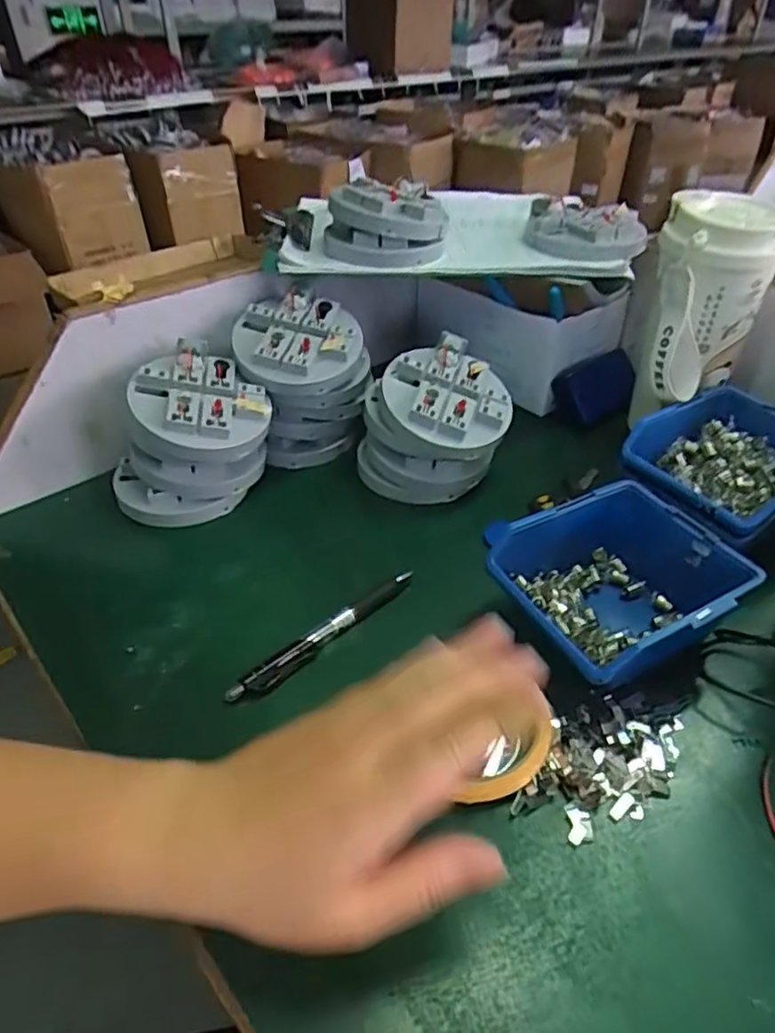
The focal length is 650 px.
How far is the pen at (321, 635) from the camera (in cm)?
40.6
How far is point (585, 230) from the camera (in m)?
0.56
